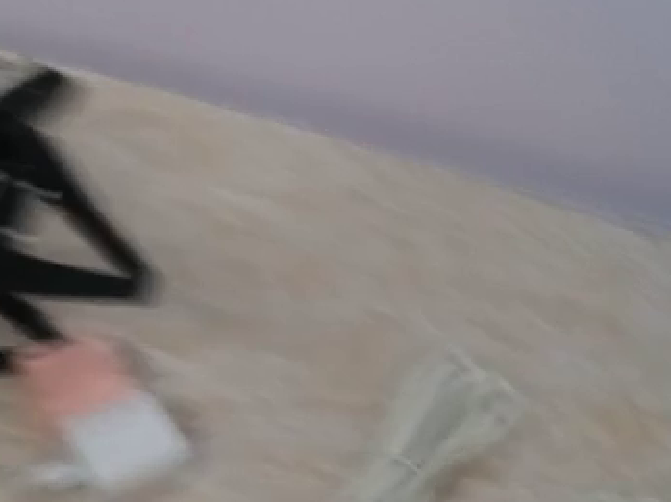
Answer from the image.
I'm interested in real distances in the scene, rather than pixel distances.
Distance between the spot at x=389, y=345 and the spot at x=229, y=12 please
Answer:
25.8cm
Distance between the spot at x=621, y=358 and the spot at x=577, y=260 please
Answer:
7.7cm
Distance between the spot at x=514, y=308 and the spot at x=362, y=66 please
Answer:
19.3cm
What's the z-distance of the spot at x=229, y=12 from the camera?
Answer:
63.1cm
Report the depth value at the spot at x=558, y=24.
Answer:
57.9cm
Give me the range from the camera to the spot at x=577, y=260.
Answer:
58.0cm
